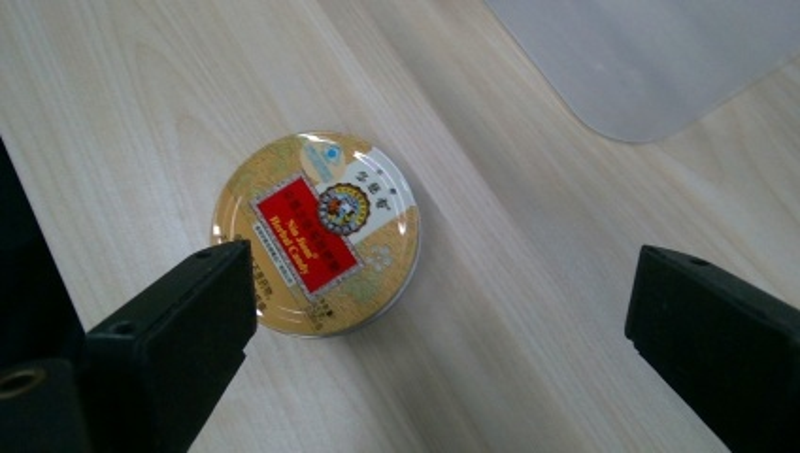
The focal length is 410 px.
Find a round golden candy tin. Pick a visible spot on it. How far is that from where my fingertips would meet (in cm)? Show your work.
Where the fingertips would meet: at (431, 250), depth ≈ 11.2 cm
Round golden candy tin: at (317, 199), depth ≈ 13.8 cm
Ahead = object depth - fingertip depth = 13.8 - 11.2 = 2.6 cm
Right of the fingertips ≈ -3.6 cm
Down from the fingertips ≈ -1.6 cm
Straight-line distance = √(ahead² + right² + down²) = √(2.6² + (-3.6)² + (-1.6)²) = 4.7 cm
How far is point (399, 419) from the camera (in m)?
0.143
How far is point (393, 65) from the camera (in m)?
0.176
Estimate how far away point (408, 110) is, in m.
0.171
